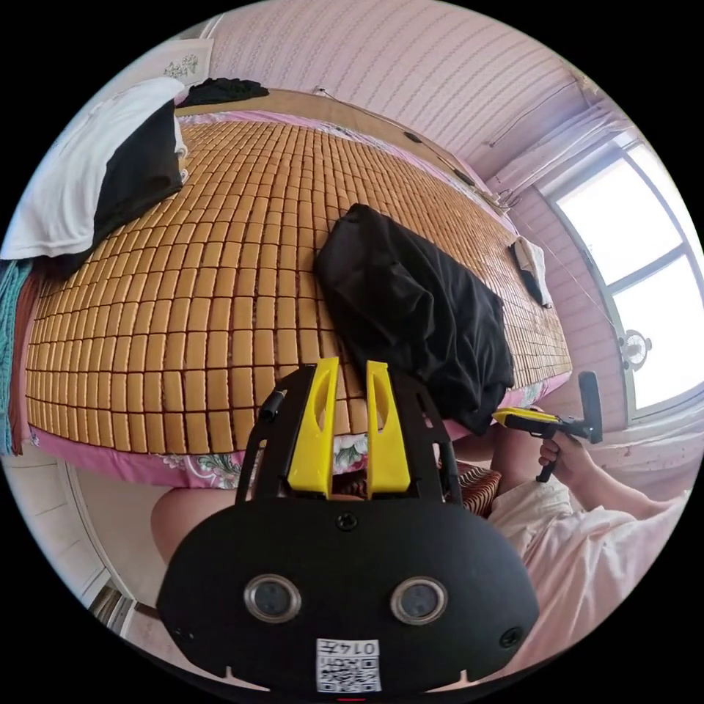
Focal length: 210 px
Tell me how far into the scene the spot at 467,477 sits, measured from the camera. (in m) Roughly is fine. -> Maybe 0.36 m.
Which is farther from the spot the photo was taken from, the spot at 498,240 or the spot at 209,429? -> That's the spot at 498,240.
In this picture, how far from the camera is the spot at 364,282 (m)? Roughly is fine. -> Looks like 0.25 m.
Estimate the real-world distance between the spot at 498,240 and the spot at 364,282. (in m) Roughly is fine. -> About 0.83 m.
